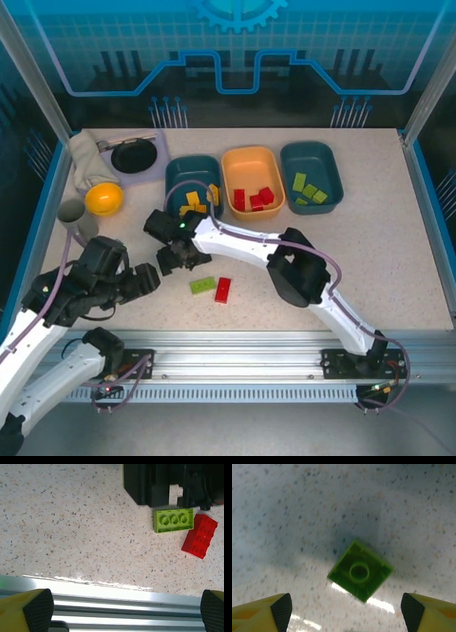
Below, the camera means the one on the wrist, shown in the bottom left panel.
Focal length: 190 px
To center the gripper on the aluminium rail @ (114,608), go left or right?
That's left.
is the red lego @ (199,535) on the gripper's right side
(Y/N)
Y
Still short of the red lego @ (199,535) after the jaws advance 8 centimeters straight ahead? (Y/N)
Y
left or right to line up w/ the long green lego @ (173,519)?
The long green lego @ (173,519)? right.
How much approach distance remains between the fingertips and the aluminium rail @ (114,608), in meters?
0.125 meters or so.
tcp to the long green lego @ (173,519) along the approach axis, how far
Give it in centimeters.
The long green lego @ (173,519) is 19.1 centimeters ahead.
